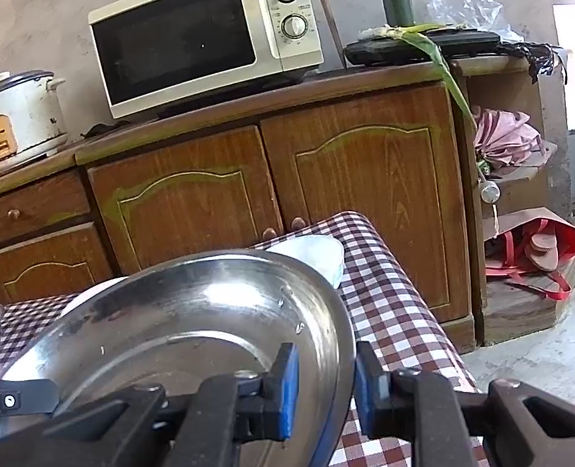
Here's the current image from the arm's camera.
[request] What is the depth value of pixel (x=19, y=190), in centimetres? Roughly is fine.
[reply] I'd estimate 90 cm.
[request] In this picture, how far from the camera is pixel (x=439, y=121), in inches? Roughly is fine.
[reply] Estimated at 33 in.
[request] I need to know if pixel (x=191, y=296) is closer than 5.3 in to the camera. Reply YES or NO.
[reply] NO.
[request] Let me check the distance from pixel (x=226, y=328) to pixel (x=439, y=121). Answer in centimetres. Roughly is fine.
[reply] roughly 76 cm
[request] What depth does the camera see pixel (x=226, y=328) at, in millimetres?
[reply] Depth: 203 mm.
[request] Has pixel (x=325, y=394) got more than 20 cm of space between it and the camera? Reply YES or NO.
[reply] NO.
